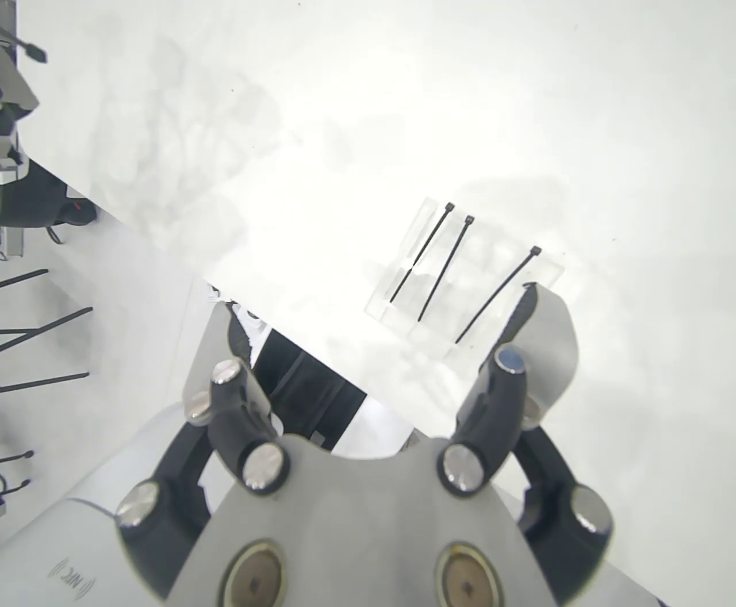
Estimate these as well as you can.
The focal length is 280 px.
Q: Depth estimate for the tabletop located at (402, 87), please. Answer in inches.
A: Approx. 7.7 in
Q: What is the depth value of the point at (141, 384)? Answer in inches.
A: Approx. 64.8 in
Q: Range to the point at (226, 54)? Answer in inches.
A: Approx. 9.2 in
Q: Estimate the distance that separates the point at (160, 274) and the point at (141, 384). Answer in inches.
A: Approx. 33.5 in
